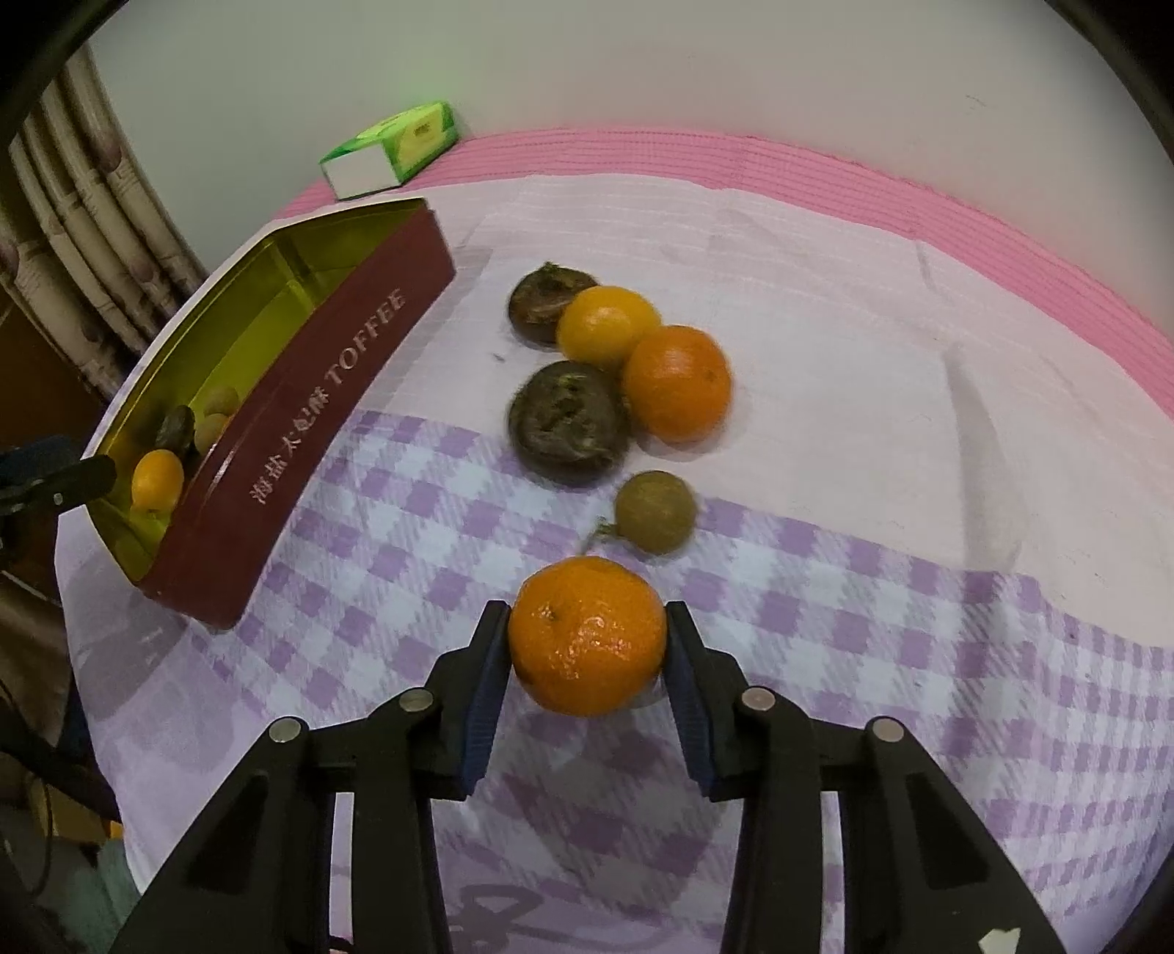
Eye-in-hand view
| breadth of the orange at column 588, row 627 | 36 millimetres |
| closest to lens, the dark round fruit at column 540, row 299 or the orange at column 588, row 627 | the orange |
